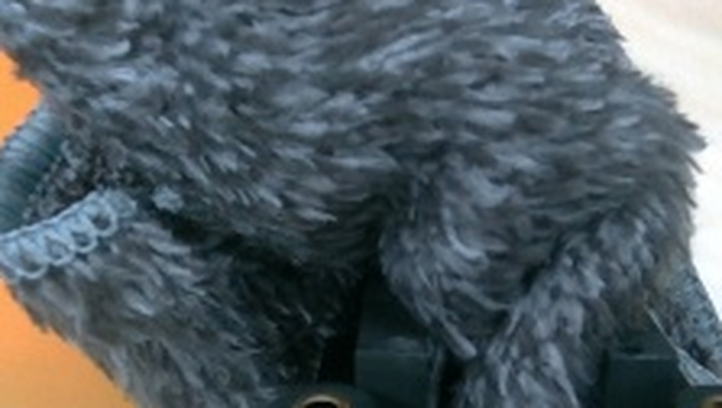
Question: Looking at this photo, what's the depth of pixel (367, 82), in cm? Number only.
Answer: 7.3

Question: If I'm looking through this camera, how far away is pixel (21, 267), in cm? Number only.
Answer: 8.3

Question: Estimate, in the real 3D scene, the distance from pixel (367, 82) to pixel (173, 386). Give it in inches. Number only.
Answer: 1.7

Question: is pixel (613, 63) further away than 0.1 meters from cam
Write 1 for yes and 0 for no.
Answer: 0

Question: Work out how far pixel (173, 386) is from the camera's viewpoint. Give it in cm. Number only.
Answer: 8.3

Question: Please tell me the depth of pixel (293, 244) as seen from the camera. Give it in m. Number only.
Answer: 0.080

